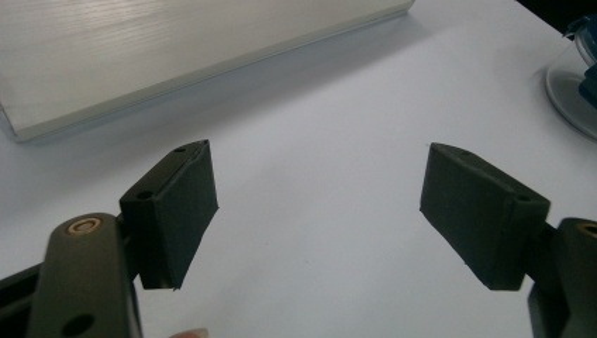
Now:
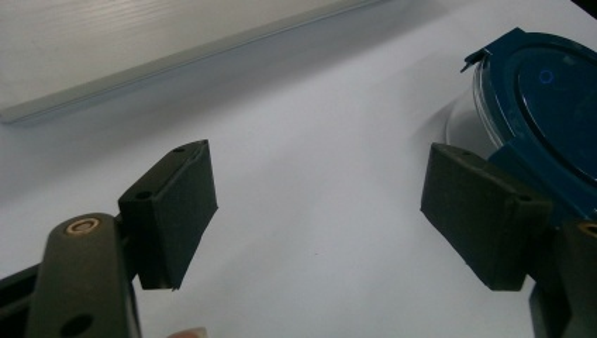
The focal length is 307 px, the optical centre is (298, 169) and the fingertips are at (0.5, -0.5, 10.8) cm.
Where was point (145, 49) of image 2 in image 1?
[150, 73]
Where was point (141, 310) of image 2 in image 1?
[142, 311]
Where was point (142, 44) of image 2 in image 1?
[147, 68]
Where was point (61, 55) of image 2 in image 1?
[72, 80]
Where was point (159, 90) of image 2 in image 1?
[163, 110]
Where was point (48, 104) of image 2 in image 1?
[59, 125]
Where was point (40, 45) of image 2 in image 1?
[53, 71]
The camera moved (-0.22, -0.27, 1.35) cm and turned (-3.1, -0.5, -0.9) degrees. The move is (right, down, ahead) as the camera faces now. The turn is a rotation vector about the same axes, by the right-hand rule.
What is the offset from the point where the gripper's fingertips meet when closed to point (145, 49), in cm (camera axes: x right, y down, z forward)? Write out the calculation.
Match in image 1: (150, 73)
Lens distortion: small
Without the rotation = (150, 73) rotated by (3.1, 0.5, 0.9) degrees = (152, 53)
Shift in x = 152 − 145 = 7 px, too small to triangulate
Estimated depth ≈ 19.8 cm
Right of the camera = (x − centre x) × depth / focal length = (145 − 298) × 19.8 / 307 = -9.9 cm
Down from the camera = (y − centre y) × depth / focal length = (49 − 169) × 19.8 / 307 = -7.7 cm
From the fingertips = (right, down, depth) − fingertips = (-9.9, -7.7, 19.8) − (0.5, -0.5, 10.8) = (-10.4, -7.2, 9.0) cm
If I closed now, would that point be between the fingertips? no
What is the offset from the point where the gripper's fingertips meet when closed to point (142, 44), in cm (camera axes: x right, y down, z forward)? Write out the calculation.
Match in image 1: (147, 68)
Lens distortion: small
Without the rotation = (147, 68) rotated by (3.1, 0.5, 0.9) degrees = (149, 47)
Shift in x = 149 − 142 = 7 px, too small to triangulate
Estimated depth ≈ 20.0 cm
Right of the camera = (x − centre x) × depth / focal length = (142 − 298) × 20.0 / 307 = -10.2 cm
Down from the camera = (y − centre y) × depth / focal length = (44 − 169) × 20.0 / 307 = -8.1 cm
From the fingertips = (right, down, depth) − fingertips = (-10.2, -8.1, 20.0) − (0.5, -0.5, 10.8) = (-10.7, -7.6, 9.2) cm
If I closed now, would that point be between the fingertips? no
